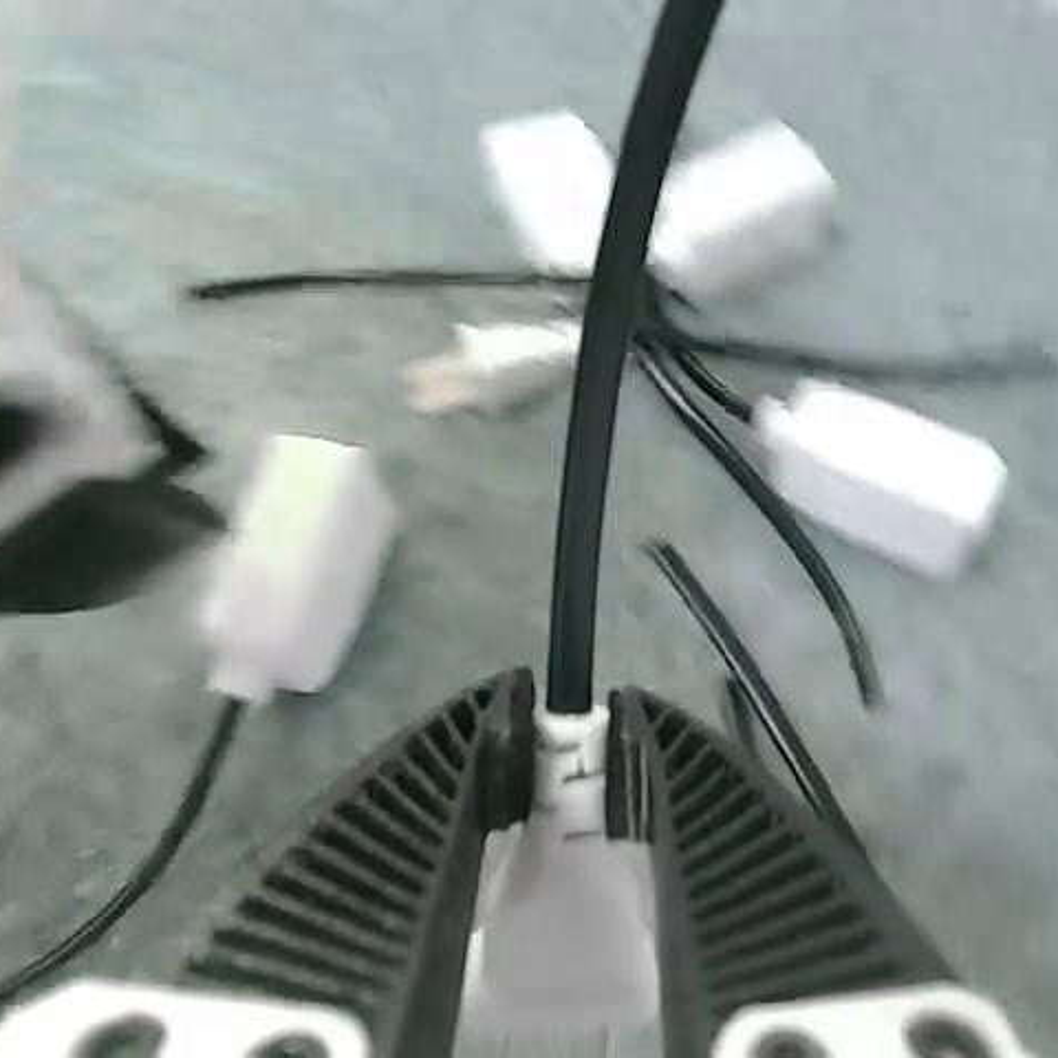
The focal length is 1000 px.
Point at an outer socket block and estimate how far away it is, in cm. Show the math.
Location: (884, 474)
Endpoints: (751, 425), (990, 524)
Size in the image = sqrt((990 - 751)^2 + (524 - 425)^2) = 259 px
True size: about 6.3 cm
Depth = focal length * true size / size in the image = 1000 * 6.3 / 259 = 24.3 cm
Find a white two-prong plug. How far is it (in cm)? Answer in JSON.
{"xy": [558, 893], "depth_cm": 12.9}
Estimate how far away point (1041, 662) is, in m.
0.241
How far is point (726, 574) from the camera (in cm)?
25.0
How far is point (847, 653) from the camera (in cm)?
23.9
